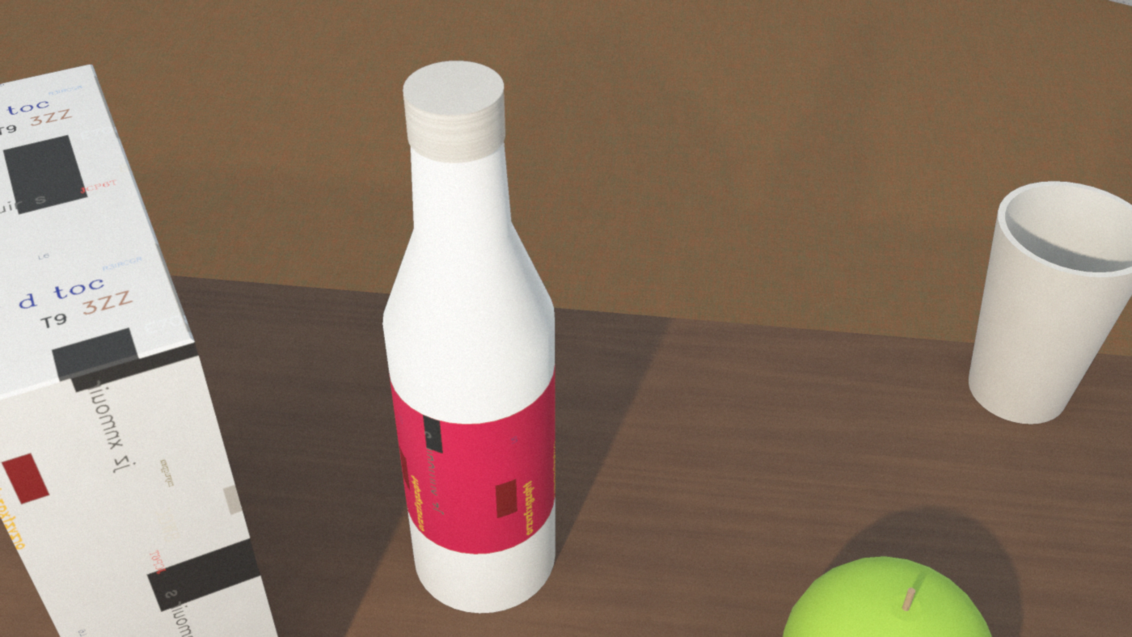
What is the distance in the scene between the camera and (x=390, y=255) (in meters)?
1.907

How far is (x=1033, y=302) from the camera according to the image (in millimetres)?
524

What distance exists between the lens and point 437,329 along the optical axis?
400mm

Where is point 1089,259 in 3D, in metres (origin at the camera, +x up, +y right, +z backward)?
(0.027, 0.241, -0.561)

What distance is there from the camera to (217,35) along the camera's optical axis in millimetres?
2399

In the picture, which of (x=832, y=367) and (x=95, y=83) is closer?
(x=95, y=83)

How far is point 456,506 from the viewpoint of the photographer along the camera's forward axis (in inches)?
17.83

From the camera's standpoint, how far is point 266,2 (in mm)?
2494

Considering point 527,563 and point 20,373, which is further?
point 527,563

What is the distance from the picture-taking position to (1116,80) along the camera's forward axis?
7.518 feet

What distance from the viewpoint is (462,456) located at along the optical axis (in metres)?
0.433

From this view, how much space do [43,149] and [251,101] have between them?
6.278ft

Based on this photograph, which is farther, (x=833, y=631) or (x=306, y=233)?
(x=306, y=233)

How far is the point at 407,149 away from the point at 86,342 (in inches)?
71.77

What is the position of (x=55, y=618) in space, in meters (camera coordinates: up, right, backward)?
(-0.091, -0.154, -0.367)

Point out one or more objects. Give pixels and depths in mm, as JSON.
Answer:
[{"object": "bottle", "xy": [470, 356], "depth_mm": 403}]

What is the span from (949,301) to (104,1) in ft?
5.818

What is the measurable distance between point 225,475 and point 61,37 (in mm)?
2293
